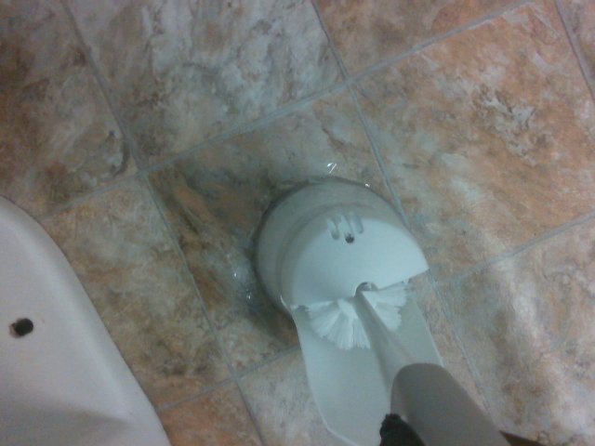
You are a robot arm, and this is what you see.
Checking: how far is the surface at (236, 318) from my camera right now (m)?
0.512

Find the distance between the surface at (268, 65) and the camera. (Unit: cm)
50.1

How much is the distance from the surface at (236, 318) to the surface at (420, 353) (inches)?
7.2

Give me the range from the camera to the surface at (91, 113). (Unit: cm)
49.7

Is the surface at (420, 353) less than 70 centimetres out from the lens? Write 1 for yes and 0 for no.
1

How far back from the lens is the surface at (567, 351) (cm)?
52.3

